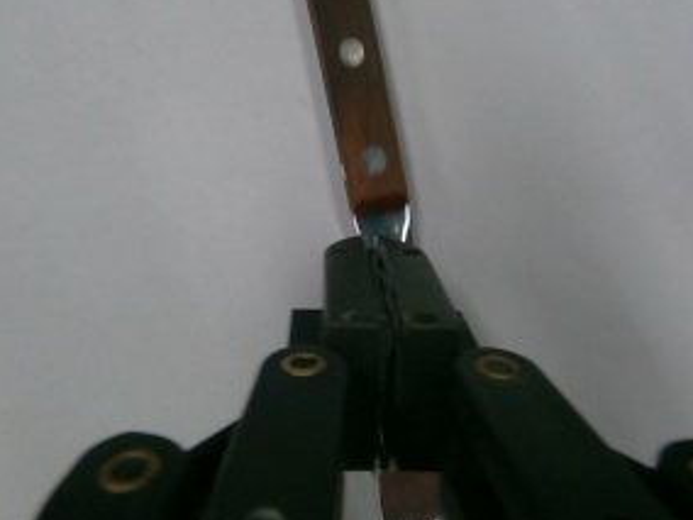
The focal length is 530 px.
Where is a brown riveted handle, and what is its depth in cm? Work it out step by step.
Location: (337, 15)
Opposite edges: (326, 82), (381, 70)
Size in pixels = √((381 - 326)² + (82 - 70)²) = 56 px
Physical size ≈ 1.1 cm
Depth = focal length × physical size / size in pixels = 530 × 1.1 / 56 = 10.4 cm
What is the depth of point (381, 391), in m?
0.074
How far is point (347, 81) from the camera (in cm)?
10.0
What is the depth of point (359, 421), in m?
0.074
